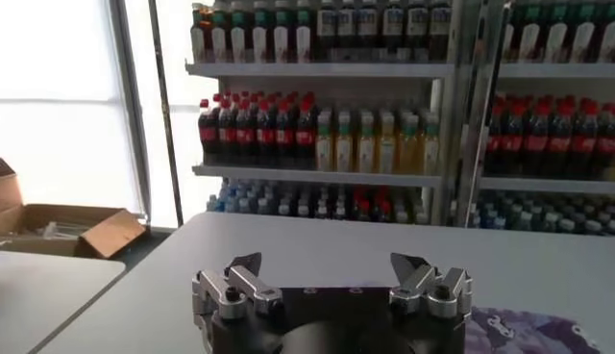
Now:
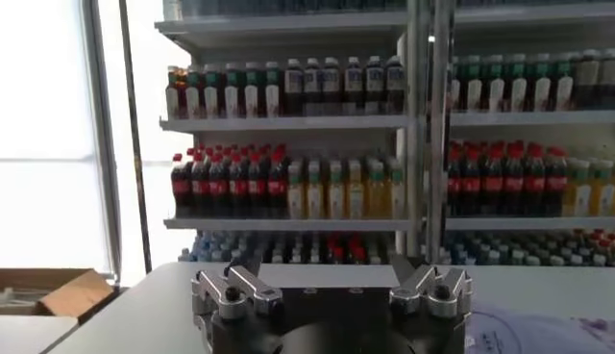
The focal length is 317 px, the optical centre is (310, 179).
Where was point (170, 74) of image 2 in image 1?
[195, 13]
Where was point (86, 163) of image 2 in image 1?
[111, 105]
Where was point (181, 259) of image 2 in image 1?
[209, 205]
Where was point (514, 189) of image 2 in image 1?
[559, 150]
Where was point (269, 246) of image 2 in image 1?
[295, 196]
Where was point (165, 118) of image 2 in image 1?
[191, 61]
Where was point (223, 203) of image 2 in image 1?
[250, 152]
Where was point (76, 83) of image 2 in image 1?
[97, 21]
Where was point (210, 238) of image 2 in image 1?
[237, 185]
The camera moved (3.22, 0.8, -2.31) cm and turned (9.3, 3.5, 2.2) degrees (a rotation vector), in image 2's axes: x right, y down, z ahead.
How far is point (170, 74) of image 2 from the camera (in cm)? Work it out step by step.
Same point in image 1: (195, 13)
Lens distortion: small
Without the rotation = (195, 13) rotated by (-9.3, -3.5, -2.2) degrees = (176, 75)
Parallax in x = 176 - 170 = 6 px, too small to triangulate
Estimated depth ≈ 112.6 cm
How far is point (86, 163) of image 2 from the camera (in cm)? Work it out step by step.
Same point in image 1: (111, 105)
Lens distortion: small
Without the rotation = (111, 105) rotated by (-9.3, -3.5, -2.2) degrees = (86, 164)
Parallax in y = 164 - 163 = 1 px, too small to triangulate
Estimated depth ≈ 187.4 cm
